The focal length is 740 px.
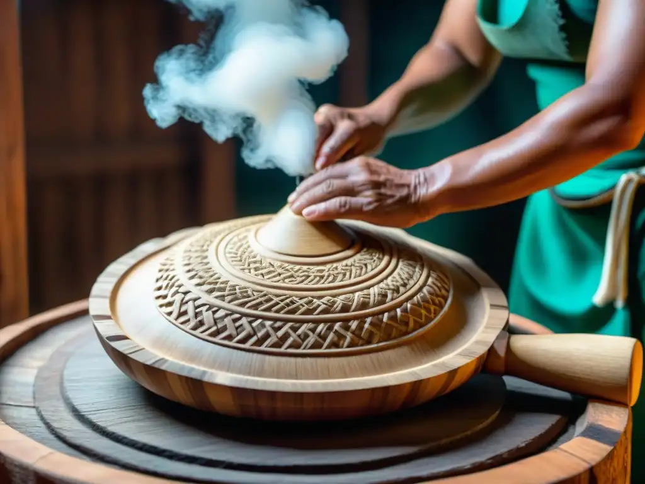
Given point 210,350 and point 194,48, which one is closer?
point 210,350

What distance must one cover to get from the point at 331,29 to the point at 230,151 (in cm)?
117

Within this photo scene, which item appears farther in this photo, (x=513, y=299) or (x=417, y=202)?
(x=513, y=299)

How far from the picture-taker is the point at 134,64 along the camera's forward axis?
8.59 feet

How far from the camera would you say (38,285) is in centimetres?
261

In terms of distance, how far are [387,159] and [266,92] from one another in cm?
133

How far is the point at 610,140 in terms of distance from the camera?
1.11 metres

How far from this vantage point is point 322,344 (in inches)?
40.2

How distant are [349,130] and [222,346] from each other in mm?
538

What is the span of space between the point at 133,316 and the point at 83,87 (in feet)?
5.32

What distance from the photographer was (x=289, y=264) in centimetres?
116

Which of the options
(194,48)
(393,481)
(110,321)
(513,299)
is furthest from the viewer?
(194,48)

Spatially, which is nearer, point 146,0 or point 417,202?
point 417,202

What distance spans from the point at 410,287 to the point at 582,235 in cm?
50

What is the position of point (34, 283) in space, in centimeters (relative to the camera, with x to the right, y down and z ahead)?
(-101, 15, 260)

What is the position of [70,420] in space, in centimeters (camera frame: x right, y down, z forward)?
(-36, 26, 106)

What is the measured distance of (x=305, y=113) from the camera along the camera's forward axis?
1.40m

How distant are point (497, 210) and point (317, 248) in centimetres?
147

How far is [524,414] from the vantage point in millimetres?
1130

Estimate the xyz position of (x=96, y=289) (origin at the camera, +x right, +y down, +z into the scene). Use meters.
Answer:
(-0.37, 0.08, 1.22)

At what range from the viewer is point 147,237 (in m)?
2.79

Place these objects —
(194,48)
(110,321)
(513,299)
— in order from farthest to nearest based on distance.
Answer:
(194,48) > (513,299) > (110,321)

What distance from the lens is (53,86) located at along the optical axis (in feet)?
8.16
